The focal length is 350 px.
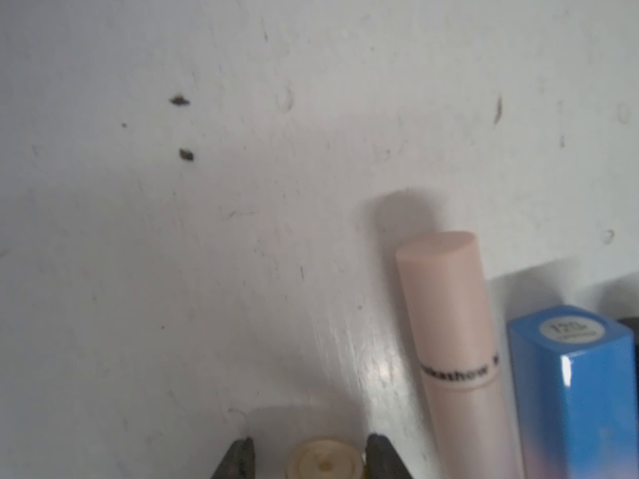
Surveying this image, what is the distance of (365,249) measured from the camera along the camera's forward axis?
0.089 m

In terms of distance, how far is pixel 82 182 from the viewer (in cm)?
7.6

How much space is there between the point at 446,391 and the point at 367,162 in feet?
0.180

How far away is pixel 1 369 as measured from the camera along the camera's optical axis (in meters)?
0.079

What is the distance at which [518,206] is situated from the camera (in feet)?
0.308

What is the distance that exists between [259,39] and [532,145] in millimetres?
70

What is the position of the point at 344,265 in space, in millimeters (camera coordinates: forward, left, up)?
(89, -6, -6)

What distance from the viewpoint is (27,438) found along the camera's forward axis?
83mm

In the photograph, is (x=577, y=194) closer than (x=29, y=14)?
No

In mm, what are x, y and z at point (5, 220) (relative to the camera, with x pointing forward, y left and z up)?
(75, 72, 4)

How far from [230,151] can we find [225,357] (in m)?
0.049

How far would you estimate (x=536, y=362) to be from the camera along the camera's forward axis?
94 millimetres

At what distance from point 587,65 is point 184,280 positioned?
10.9cm

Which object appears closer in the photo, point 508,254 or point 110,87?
point 110,87

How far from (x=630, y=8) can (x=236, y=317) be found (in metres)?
0.117

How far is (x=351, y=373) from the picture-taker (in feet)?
0.311

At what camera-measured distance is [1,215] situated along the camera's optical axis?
74 millimetres

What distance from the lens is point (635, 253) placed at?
4.02 inches

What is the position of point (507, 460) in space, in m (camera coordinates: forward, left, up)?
(0.090, -0.047, -0.052)

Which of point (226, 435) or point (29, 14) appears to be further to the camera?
point (226, 435)
